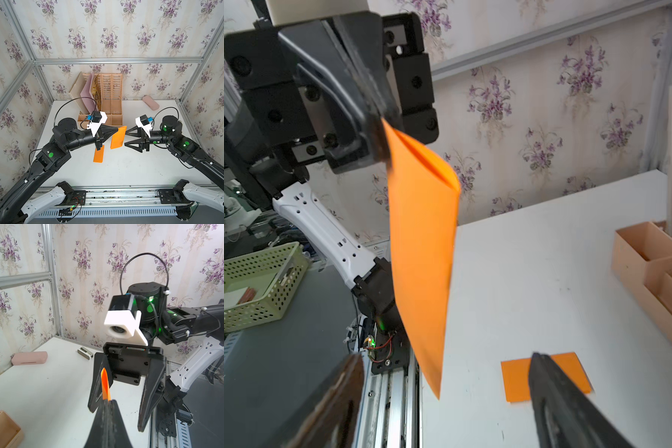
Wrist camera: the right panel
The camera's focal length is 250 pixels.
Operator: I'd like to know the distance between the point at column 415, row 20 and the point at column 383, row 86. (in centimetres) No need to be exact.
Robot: roughly 8 cm
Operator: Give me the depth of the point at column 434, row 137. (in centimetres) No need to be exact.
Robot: Its depth is about 16 cm.
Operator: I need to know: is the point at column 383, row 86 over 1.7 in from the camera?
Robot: yes
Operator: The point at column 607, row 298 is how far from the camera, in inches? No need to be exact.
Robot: It's 19 in away.
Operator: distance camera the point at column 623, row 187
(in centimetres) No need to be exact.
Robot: It's about 71 cm away.
